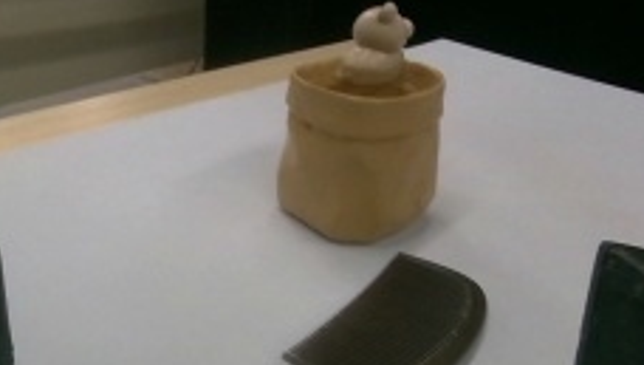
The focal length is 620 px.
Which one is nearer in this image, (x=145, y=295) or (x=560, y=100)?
(x=145, y=295)

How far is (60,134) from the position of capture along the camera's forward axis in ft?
1.425

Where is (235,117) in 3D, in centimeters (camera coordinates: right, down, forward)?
(-6.3, -4.7, 44.4)

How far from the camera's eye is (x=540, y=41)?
3.020 feet

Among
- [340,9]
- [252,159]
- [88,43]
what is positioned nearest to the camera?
[252,159]

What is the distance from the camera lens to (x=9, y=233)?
0.281 meters

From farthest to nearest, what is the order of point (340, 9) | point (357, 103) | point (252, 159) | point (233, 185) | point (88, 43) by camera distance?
point (88, 43), point (340, 9), point (252, 159), point (233, 185), point (357, 103)

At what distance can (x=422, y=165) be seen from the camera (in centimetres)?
31.5

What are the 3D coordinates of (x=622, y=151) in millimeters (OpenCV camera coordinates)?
(210, -21, 472)

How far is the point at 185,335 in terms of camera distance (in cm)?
23.9

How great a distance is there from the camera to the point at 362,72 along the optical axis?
0.324 metres

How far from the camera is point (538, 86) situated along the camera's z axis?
0.591m

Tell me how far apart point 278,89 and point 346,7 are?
31.97 inches

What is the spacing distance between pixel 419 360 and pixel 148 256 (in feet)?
0.431

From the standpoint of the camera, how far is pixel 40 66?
150.3 cm

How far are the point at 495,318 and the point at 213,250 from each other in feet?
0.432

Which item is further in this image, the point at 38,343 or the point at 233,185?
the point at 233,185

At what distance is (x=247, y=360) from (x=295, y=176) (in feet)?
0.352

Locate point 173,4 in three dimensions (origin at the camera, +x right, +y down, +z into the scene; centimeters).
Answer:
(-43.1, -51.4, 176.8)

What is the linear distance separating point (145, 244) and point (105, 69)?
4.946 feet

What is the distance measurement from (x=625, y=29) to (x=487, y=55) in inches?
10.35

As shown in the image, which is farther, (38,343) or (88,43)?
(88,43)

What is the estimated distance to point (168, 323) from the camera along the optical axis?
24.3 centimetres
